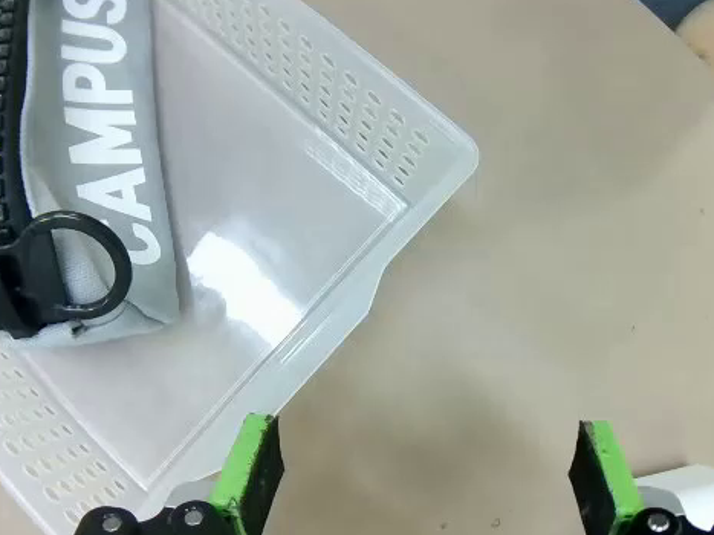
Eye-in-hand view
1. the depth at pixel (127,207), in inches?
About 9.3 inches.
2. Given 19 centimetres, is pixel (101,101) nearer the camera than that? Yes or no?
No.
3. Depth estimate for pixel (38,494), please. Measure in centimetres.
About 17.3 centimetres.
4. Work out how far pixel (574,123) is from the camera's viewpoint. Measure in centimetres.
About 28.1 centimetres.
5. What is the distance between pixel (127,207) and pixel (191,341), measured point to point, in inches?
About 2.7 inches.
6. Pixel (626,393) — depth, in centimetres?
About 26.0 centimetres.
